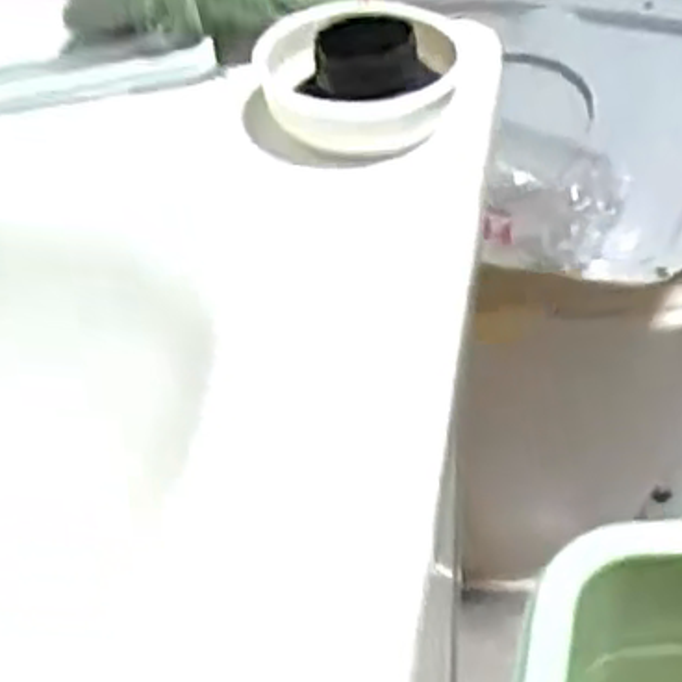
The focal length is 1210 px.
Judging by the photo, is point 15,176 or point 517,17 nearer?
point 15,176

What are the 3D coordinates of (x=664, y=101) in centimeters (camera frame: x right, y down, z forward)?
(24.3, -18.1, 89.1)

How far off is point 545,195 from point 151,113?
40.6cm

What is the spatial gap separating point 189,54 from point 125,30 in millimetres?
23

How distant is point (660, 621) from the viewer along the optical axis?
490 millimetres

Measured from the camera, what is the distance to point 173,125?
0.435 m

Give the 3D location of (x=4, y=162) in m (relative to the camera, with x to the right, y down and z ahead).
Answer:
(-0.116, -0.062, 0.421)

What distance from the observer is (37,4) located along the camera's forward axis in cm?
47.4

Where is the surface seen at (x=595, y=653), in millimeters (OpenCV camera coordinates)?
(107, 131, 506)

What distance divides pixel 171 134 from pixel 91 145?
0.028m

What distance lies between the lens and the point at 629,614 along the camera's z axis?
0.487 meters

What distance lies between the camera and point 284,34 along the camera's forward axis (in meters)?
0.416

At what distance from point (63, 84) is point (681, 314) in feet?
1.979

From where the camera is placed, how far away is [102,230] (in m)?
0.443

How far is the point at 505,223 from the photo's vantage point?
76.8 centimetres

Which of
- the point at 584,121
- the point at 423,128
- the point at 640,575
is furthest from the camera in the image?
the point at 584,121

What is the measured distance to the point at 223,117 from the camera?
439mm

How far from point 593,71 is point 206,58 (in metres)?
0.543

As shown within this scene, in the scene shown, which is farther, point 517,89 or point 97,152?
point 517,89

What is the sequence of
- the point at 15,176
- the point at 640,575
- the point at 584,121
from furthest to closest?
1. the point at 584,121
2. the point at 640,575
3. the point at 15,176

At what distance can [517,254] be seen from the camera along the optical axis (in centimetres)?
78.5

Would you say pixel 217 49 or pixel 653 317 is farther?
pixel 653 317

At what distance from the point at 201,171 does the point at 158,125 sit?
0.96 inches
